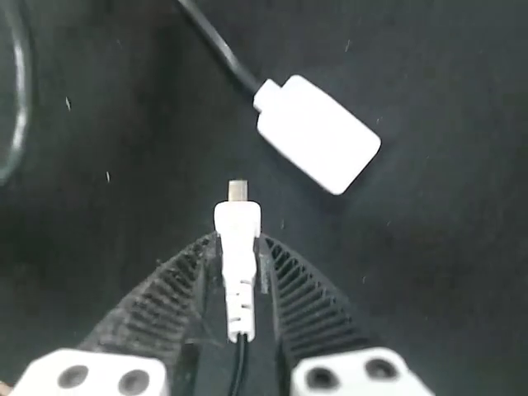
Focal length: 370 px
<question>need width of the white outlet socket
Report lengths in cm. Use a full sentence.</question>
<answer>Edge to edge, the white outlet socket spans 3.2 centimetres.</answer>
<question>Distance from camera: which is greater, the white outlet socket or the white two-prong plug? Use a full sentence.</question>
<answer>Given the white outlet socket and the white two-prong plug, the farther one from the lens is the white outlet socket.</answer>
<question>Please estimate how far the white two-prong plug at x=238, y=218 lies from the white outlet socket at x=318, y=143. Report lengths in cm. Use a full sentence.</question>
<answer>Going straight from the white two-prong plug to the white outlet socket covers 5.4 centimetres.</answer>
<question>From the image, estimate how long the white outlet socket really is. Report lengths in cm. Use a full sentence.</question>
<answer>Physically, the white outlet socket is about 5.7 centimetres in length.</answer>
